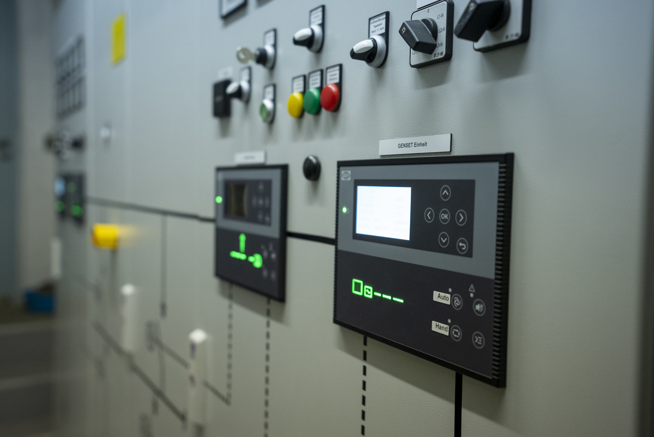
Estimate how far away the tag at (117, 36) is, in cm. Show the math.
Edges: (118, 16), (117, 62)
Actual span ≈ 12.1 cm
Span in pixels = √((118 - 117)² + (62 - 16)²) = 46 px
Focal length ≈ 640 px
Distance = focal length × actual span / span in pixels = 640 × 12.1 / 46 = 168.3 cm
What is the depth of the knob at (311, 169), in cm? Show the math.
Edges: (311, 155), (311, 181)
Actual span ≈ 2.9 cm
Span in pixels = 181 - 155 = 26 px
Distance = focal length × actual span / span in pixels = 640 × 2.9 / 26 = 71.4 cm
